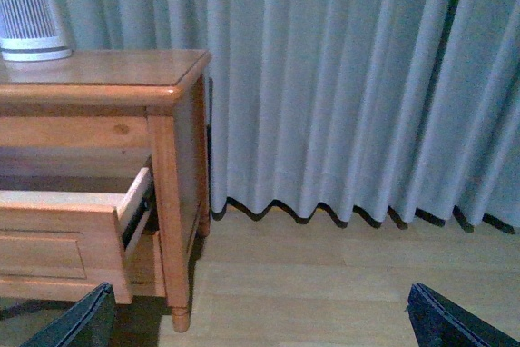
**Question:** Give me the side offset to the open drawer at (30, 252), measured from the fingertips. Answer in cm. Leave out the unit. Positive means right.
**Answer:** -24.5

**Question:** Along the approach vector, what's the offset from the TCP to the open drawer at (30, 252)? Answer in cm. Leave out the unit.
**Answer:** 26.9

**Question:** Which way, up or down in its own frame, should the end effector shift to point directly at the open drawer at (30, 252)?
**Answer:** down

